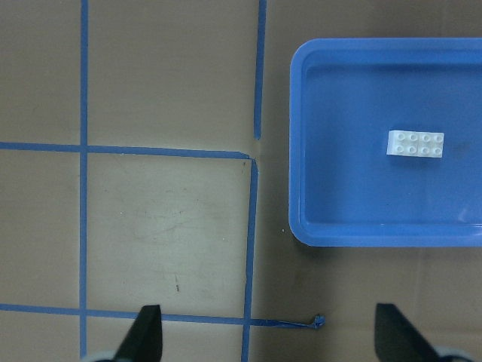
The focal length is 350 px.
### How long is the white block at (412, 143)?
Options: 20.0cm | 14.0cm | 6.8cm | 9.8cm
6.8cm

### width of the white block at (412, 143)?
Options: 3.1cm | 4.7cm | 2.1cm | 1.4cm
3.1cm

